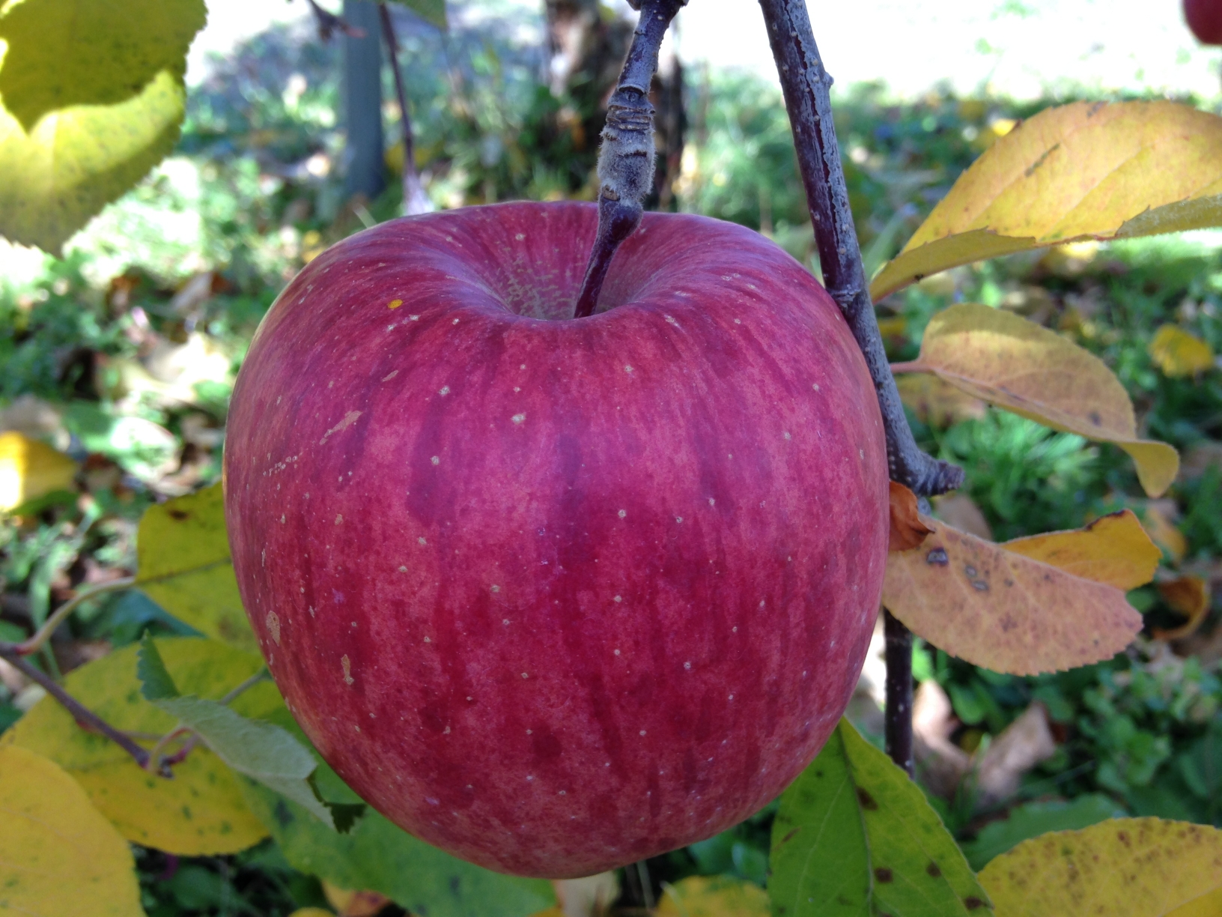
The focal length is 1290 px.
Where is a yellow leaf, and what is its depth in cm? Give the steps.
Position in the image: (1040, 381)
Edges: (930, 321), (1177, 458)
Size in pixels = √((1177 - 930)² + (458 - 321)²) = 282 px
True size ≈ 4.5 cm
Distance from the camera = focal length · true size / size in pixels = 1290 · 4.5 / 282 = 20.6 cm
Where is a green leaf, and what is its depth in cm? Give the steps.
Position in the image: (193, 566)
Edges: (165, 501), (239, 648)
Size in pixels = √((239 - 165)² + (648 - 501)²) = 165 px
True size ≈ 2.7 cm
Distance from the camera = focal length · true size / size in pixels = 1290 · 2.7 / 165 = 21.1 cm
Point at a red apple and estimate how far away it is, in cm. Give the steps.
Position in the image: (558, 526)
Edges: (323, 257), (782, 785)
Size in pixels = √((782 - 323)² + (785 - 257)²) = 700 px
True size ≈ 8.4 cm
Distance from the camera = focal length · true size / size in pixels = 1290 · 8.4 / 700 = 15.5 cm
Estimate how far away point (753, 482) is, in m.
0.151
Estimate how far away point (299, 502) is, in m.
0.155
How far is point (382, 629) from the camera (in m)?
0.153
